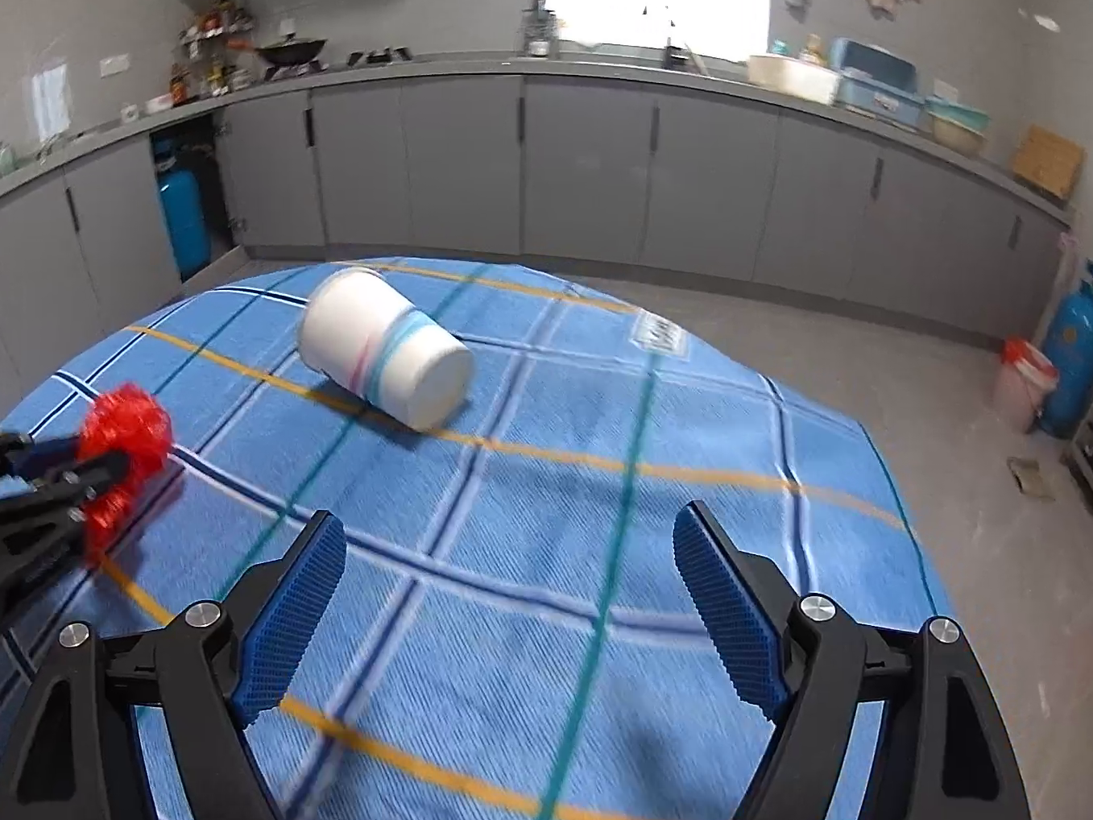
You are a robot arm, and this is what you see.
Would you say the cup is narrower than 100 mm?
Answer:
Yes
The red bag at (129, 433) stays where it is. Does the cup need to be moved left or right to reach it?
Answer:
Left
